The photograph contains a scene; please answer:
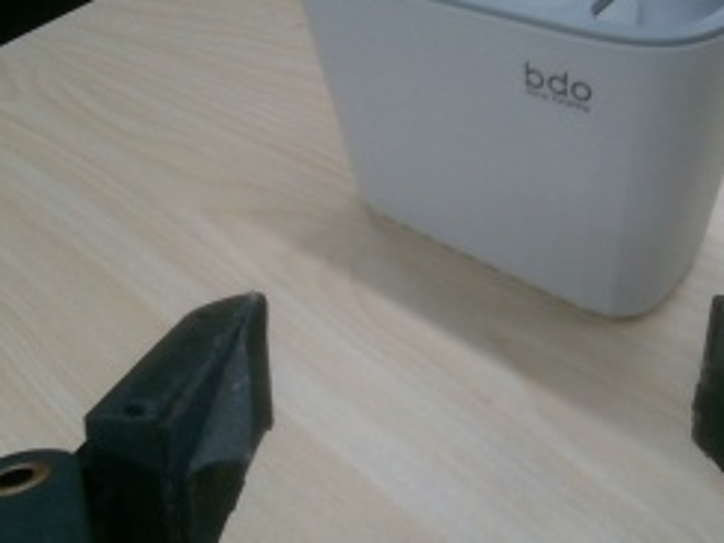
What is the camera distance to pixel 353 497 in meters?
0.204

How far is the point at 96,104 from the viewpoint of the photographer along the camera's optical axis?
401mm

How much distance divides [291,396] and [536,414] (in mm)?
87

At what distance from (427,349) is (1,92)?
0.348m

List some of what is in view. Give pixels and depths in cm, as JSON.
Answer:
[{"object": "holder", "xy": [539, 125], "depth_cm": 18.2}]

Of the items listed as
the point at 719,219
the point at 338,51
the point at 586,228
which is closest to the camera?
the point at 586,228

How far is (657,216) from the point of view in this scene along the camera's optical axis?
7.36 inches

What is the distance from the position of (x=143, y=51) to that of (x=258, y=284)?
0.243m

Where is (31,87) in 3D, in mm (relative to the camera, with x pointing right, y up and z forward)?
(-208, 117, 431)

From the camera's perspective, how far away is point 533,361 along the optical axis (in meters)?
0.224

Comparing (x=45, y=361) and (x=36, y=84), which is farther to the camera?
(x=36, y=84)

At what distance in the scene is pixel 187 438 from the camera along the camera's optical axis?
72mm

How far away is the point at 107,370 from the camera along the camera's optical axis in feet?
0.851

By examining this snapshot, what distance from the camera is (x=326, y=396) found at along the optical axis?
231mm

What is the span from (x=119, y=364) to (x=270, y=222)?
8.9 centimetres

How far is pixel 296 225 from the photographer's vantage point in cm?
29.5

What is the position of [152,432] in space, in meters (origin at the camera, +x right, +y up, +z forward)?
(-0.021, -0.016, 0.067)

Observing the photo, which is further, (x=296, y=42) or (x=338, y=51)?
(x=296, y=42)
